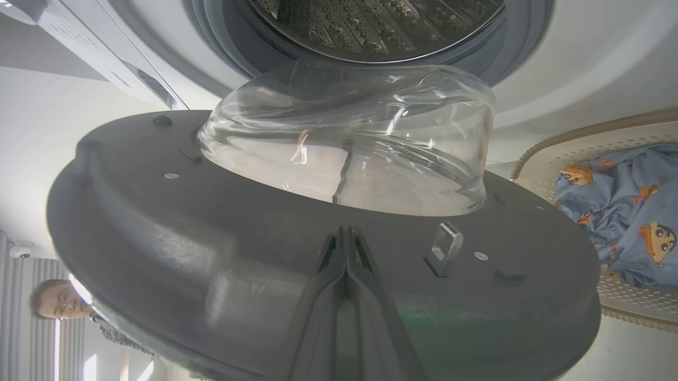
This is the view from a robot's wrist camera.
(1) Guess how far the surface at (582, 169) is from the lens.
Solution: 37.3cm.
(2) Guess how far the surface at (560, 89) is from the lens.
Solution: 26.6cm.
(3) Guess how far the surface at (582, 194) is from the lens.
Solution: 37.6cm.
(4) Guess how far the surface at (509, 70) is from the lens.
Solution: 25.3cm.
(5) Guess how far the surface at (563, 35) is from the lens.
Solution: 19.0cm.
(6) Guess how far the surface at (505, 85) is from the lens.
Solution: 27.8cm.
